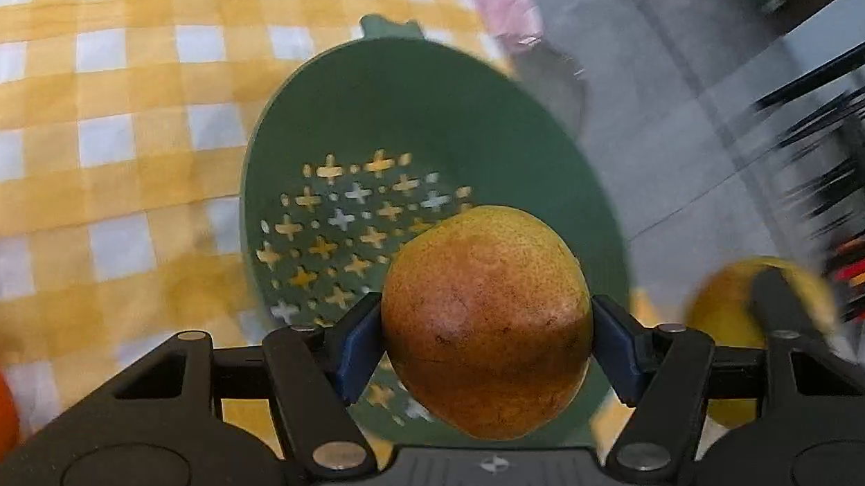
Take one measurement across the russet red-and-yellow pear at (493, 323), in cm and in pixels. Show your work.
Actual size ~ 5.4 cm
Opposite edges: (397, 374), (583, 276)
Size in pixels = sqrt((583 - 397)**2 + (374 - 276)**2) = 210 px
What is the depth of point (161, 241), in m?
0.184
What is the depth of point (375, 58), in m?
0.200
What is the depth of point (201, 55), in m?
0.234
